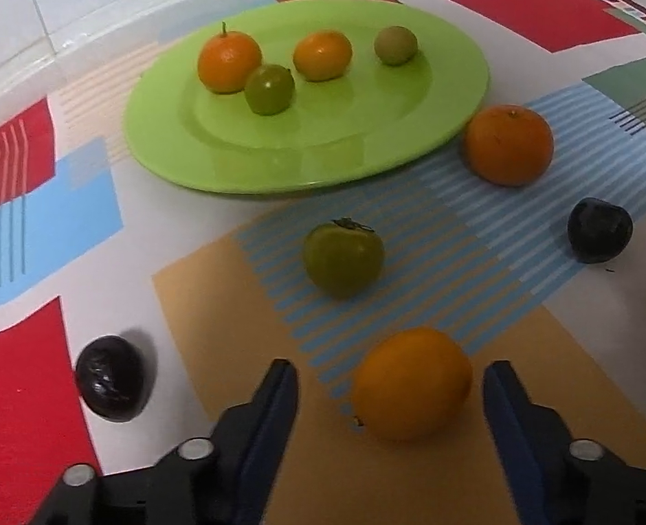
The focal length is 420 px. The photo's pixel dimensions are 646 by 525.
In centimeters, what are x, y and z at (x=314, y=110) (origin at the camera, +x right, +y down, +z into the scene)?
(-0.6, -8.3, 22.1)

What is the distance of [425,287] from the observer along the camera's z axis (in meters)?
0.156

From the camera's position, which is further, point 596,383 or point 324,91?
point 324,91

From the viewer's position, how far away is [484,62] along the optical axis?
0.698ft

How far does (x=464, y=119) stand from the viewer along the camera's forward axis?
0.182 m

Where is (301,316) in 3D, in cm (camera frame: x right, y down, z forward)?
(-0.8, 2.0, 15.6)

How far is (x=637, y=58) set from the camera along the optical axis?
0.846 feet

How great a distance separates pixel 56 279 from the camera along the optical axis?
0.182m

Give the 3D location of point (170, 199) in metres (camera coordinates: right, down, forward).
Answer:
(-0.077, -0.031, 0.201)

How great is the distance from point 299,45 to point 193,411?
0.653 feet

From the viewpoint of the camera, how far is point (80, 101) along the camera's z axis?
265 millimetres

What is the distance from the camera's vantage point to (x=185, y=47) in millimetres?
264

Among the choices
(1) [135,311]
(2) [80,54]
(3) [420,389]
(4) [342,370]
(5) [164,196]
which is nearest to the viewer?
(3) [420,389]

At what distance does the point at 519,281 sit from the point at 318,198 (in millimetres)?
94

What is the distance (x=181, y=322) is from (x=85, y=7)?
27.6cm

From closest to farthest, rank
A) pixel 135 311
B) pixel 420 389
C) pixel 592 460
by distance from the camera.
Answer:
pixel 592 460
pixel 420 389
pixel 135 311

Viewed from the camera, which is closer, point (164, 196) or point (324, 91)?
point (164, 196)

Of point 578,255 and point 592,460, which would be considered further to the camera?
point 578,255

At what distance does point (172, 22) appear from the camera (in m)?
0.287

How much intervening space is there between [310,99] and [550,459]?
0.704 ft

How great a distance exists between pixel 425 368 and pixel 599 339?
0.258 ft

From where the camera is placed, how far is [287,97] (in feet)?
0.711

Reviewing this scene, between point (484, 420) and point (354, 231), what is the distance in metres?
0.078
